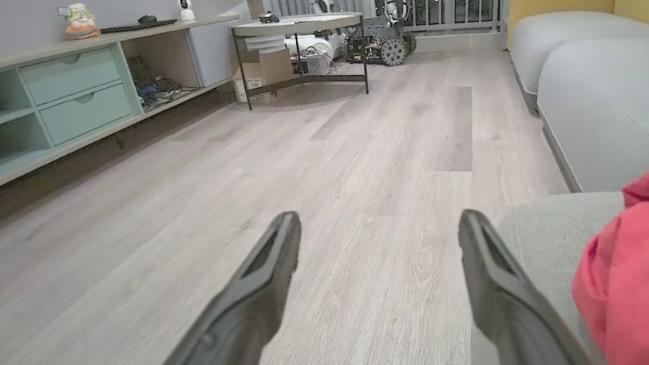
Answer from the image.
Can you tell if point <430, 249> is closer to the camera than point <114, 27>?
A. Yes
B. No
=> A
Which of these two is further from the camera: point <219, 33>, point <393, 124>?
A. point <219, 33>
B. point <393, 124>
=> A
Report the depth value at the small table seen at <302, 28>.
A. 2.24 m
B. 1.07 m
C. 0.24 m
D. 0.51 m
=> A
